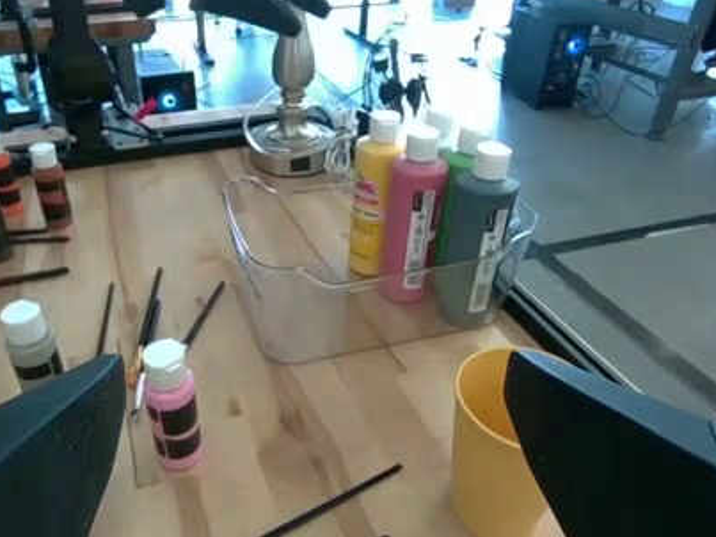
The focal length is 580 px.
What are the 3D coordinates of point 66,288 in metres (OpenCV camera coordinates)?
(-0.298, 0.020, 0.557)

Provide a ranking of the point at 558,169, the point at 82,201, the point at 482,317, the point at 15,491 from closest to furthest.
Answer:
the point at 15,491 → the point at 482,317 → the point at 82,201 → the point at 558,169

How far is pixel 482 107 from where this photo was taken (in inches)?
142.42

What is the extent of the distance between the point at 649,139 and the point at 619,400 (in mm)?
3614

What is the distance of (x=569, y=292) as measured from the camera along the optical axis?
207.9 centimetres

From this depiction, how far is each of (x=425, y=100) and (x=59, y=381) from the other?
317.7 cm

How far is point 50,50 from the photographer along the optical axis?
69.7 cm

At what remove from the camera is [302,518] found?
1.218 feet

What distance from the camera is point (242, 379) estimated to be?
474 millimetres

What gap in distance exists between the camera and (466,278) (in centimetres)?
49.9

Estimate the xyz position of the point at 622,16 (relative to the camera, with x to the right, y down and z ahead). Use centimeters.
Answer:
(139.2, -133.9, 332.7)

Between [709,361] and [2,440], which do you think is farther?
[709,361]

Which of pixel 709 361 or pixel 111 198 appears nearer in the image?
pixel 111 198

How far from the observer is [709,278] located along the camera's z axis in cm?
221.5

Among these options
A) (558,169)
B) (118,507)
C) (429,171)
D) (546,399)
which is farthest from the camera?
(558,169)

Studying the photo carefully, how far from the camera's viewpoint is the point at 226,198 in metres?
0.738

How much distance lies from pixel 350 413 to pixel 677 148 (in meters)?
3.297

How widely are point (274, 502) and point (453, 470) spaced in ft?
0.394

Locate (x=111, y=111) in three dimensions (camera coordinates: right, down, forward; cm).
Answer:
(-39.3, -25.1, 88.0)

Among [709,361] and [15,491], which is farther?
[709,361]

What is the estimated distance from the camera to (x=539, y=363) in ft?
0.340

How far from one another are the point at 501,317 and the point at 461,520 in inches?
8.90

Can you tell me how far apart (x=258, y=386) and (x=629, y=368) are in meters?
1.576
